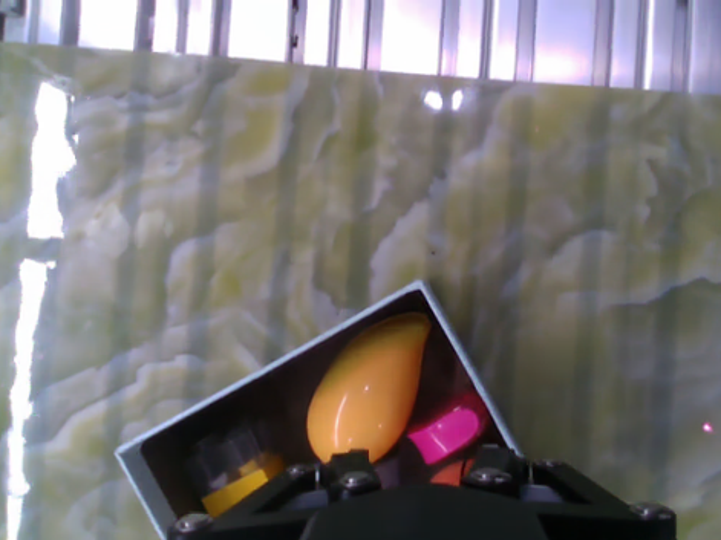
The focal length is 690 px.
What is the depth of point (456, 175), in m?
0.355
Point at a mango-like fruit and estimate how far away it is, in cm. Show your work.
Pixel: (363, 400)
Opposite edges: (329, 373), (414, 401)
Size in pixels = sqrt((414 - 329)^2 + (401 - 373)^2) = 89 px
True size: about 4.3 cm
Depth = focal length * true size / size in pixels = 690 * 4.3 / 89 = 33.3 cm
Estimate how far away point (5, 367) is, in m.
0.358
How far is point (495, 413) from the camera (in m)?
0.290
